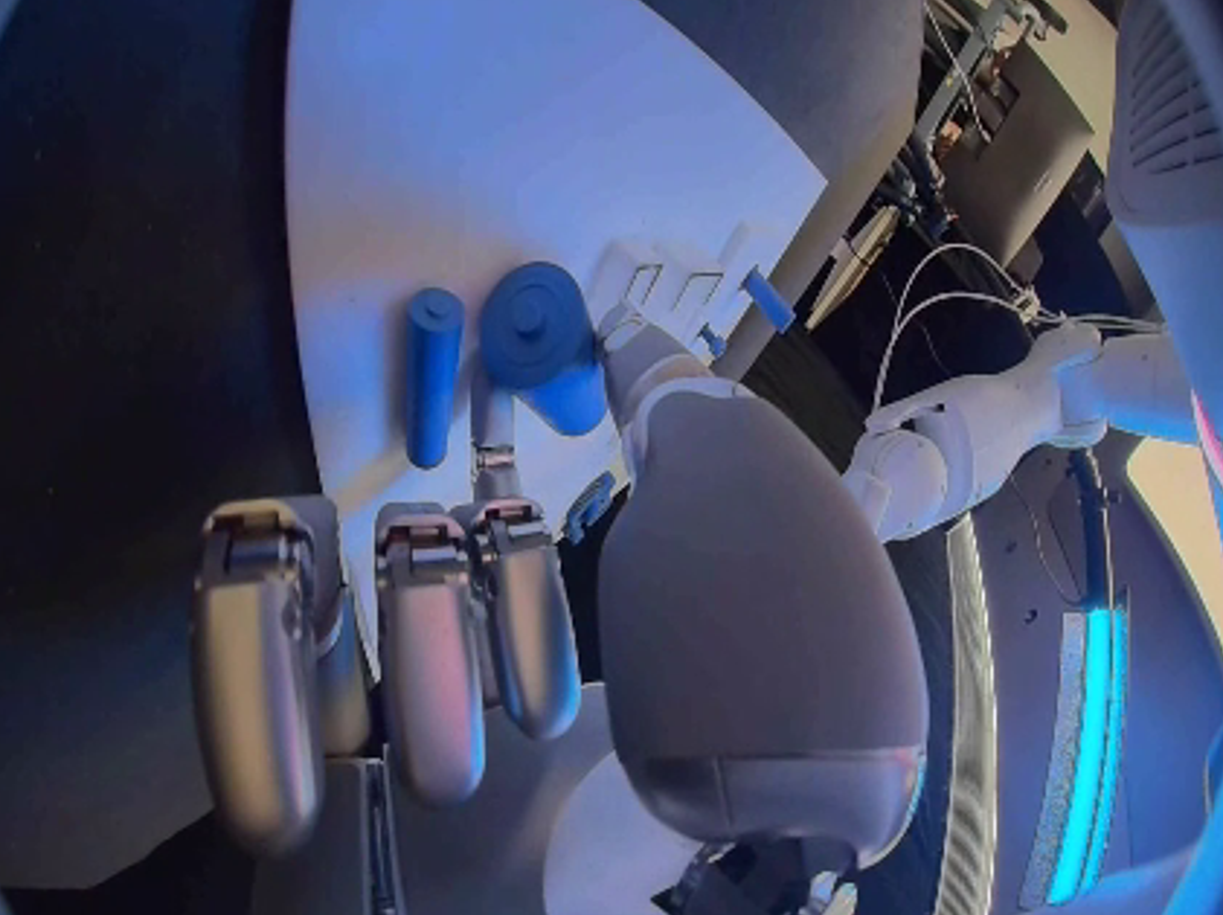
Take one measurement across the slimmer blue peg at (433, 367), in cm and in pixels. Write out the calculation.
Real size: about 4.8 cm
Opposite edges: (428, 469), (437, 289)
Size in the image = sqrt((437 - 428)^2 + (469 - 289)^2) = 180 px
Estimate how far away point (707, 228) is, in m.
0.186
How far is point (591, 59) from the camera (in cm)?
8.0
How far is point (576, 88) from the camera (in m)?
0.083
